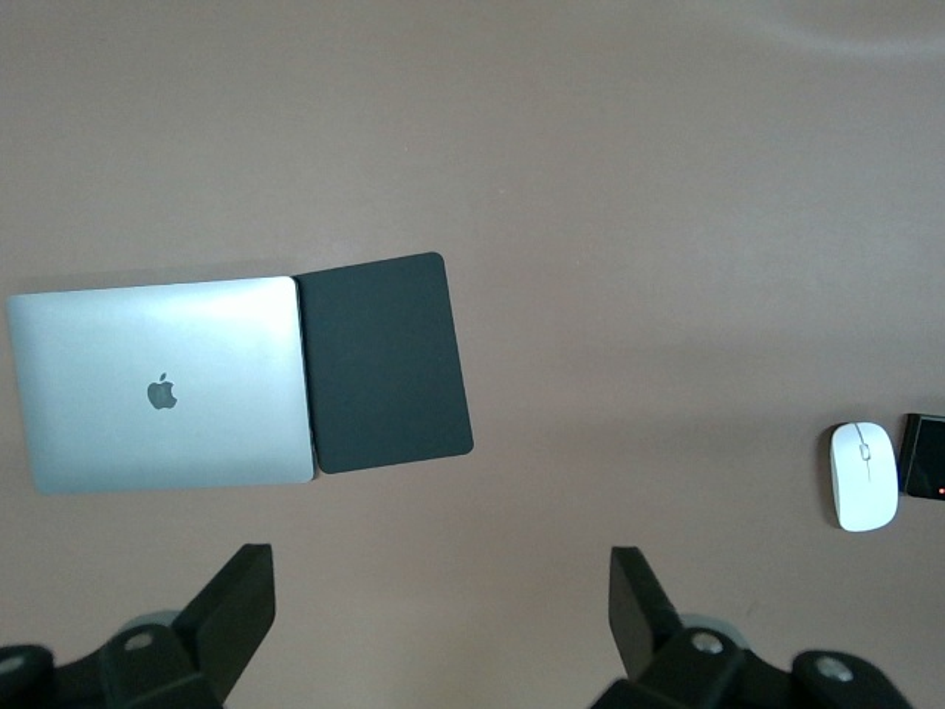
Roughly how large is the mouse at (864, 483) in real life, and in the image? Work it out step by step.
Actual span ≈ 10.7 cm
Edge pixels: (860, 423), (868, 529)
Apparent span = √((868 - 860)² + (529 - 423)²) = 106 px
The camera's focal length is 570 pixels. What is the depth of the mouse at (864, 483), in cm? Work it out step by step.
Depth = focal length · actual span / apparent span = 570 · 10.7 / 106 = 57.5 cm
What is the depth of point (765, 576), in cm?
59.6
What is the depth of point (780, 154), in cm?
55.4
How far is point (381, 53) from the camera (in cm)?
55.6
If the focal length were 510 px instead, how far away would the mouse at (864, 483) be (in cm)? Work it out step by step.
Depth = focal length · actual span / apparent span = 510 · 10.7 / 106 = 51.5 cm
